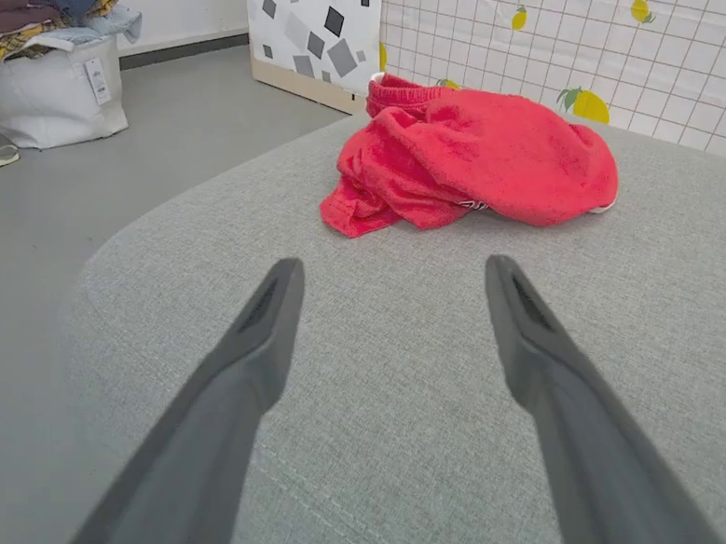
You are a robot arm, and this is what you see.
the white bag at [47, 98] camera depth:
1001 millimeters
the spot at pixel [151, 188] camera depth:
978 millimeters
the spot at pixel [23, 433] camera depth:
589 millimeters
the spot at pixel [95, 314] camera depth:
277 millimeters
